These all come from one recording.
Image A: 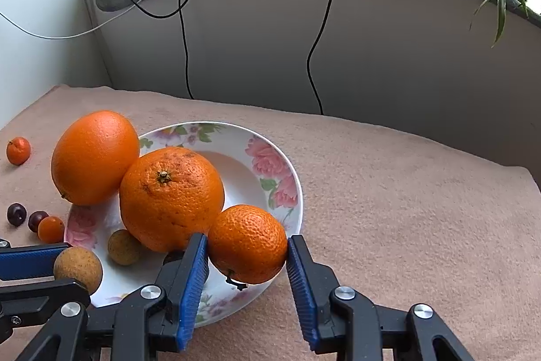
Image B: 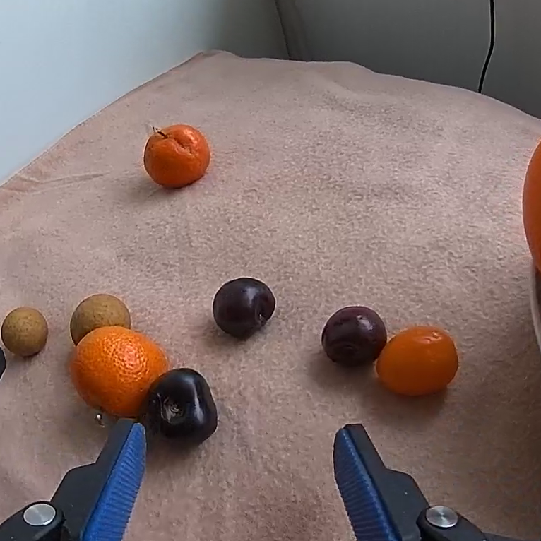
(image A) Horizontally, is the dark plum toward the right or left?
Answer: Left
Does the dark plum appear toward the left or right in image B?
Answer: Right
